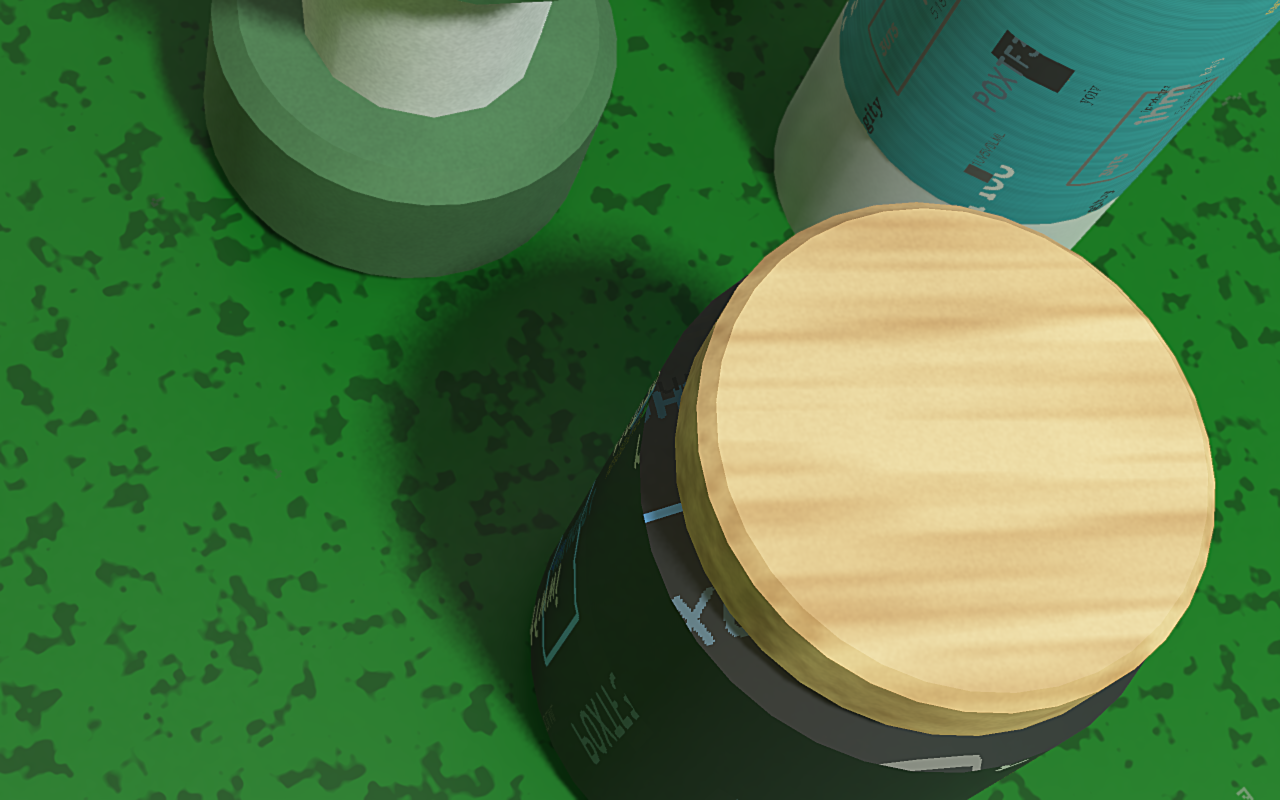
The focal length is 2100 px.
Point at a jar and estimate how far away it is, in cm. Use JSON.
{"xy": [877, 525], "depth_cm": 25.9}
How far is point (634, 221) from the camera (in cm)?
39.0
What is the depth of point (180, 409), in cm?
35.4
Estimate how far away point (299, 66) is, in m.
0.346
